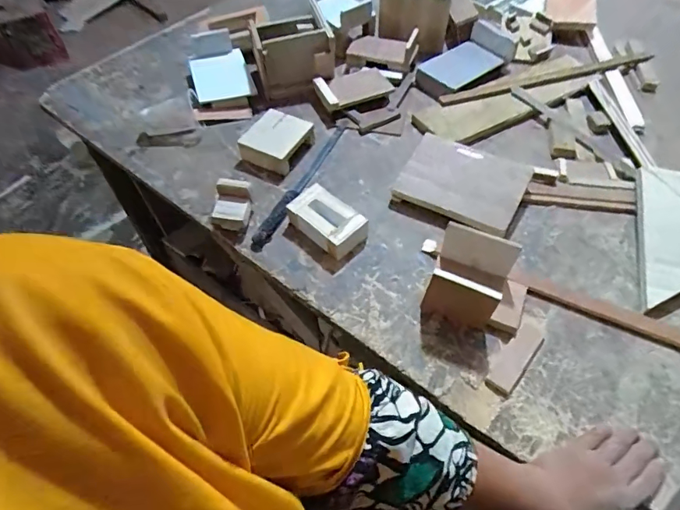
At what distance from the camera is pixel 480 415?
1.640 feet

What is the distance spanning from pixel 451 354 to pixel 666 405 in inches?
9.77

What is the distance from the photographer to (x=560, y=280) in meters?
0.604

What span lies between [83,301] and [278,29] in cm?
81.9

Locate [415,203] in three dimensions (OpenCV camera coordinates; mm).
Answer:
(116, -79, 671)

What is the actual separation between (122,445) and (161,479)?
2.2cm

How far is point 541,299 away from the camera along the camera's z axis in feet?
1.913

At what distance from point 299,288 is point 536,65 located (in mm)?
660

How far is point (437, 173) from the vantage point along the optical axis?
2.212 feet

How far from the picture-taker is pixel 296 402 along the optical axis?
0.261m

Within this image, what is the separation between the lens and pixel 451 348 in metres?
0.540

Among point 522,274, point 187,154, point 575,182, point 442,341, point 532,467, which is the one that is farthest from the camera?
point 187,154

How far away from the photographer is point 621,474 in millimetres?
436

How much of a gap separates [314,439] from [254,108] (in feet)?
2.287

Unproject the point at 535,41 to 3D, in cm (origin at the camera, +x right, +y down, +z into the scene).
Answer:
(41.2, -45.0, 91.6)

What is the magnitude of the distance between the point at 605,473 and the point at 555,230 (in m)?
0.337

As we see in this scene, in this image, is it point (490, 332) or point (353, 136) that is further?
point (353, 136)

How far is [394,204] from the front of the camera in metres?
0.687

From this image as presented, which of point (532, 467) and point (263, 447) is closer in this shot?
point (263, 447)

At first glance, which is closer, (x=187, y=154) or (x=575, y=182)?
(x=575, y=182)

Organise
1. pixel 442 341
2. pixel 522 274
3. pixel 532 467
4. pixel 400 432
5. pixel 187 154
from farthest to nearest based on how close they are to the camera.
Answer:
pixel 187 154
pixel 522 274
pixel 442 341
pixel 532 467
pixel 400 432

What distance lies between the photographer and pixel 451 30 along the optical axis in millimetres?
905

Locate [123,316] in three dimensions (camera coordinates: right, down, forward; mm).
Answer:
(-91, 26, 182)
